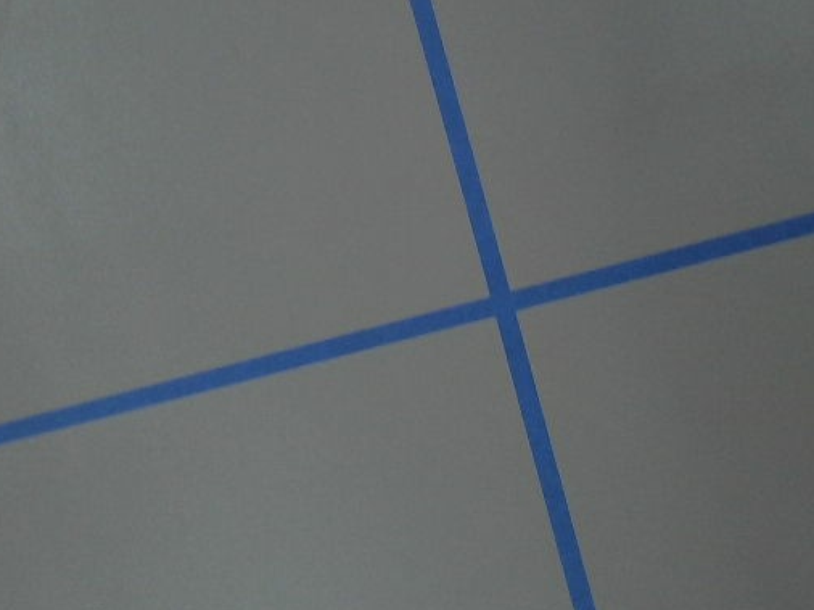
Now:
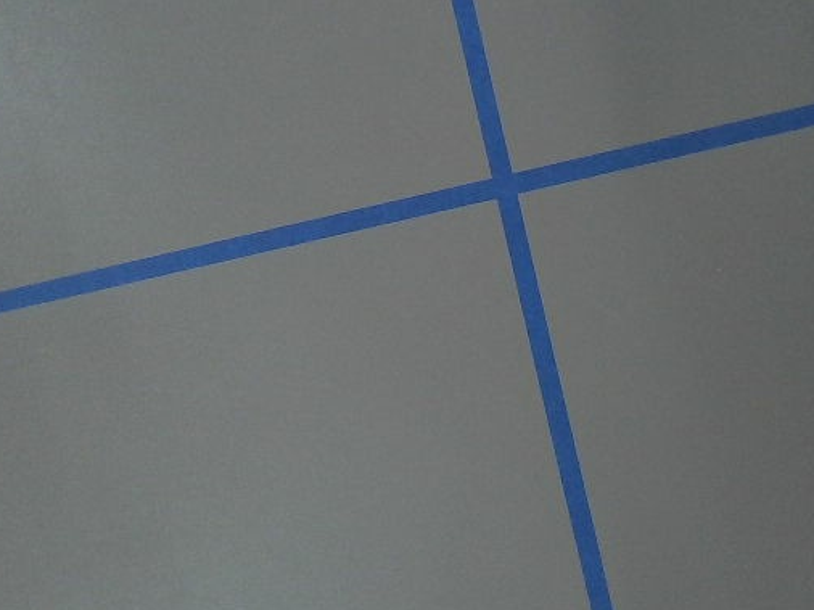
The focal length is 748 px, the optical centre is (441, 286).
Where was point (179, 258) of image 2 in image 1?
[185, 383]
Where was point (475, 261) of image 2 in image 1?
[476, 378]
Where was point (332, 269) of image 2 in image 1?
[335, 390]
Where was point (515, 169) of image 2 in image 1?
[513, 287]
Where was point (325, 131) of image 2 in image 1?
[325, 254]
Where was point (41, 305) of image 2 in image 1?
[53, 432]
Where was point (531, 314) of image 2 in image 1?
[533, 430]
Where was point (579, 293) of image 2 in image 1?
[581, 408]
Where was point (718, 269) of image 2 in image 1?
[718, 380]
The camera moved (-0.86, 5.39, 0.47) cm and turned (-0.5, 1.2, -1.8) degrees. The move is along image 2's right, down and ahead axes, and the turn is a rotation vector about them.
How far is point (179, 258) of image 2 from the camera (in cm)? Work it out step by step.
In image 1: (185, 383)
Lens distortion: small
Without the rotation = (185, 383) rotated by (0.5, -1.2, 1.8) degrees = (165, 369)
Disparity in y = 369 - 258 = 111 px
Pixels from centre = 369 - 286 = 83 px
Depth = (focal length × move down - pixels from centre × move ahead) / disparity = (748 × 5.39 - 83 × 0.47) / 111 = (4031.72 - 39.01) / 111 = 3992.71 / 111 = 36.0 cm
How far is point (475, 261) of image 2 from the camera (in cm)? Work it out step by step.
In image 1: (476, 378)
Lens distortion: small
Without the rotation = (476, 378) rotated by (0.5, -1.2, 1.8) degrees = (457, 372)
Disparity in y = 372 - 261 = 111 px
Pixels from centre = 372 - 286 = 86 px
Depth = (focal length × move down - pixels from centre × move ahead) / disparity = (748 × 5.39 - 86 × 0.47) / 111 = (4031.72 - 40.42) / 111 = 3991.3 / 111 = 36.0 cm
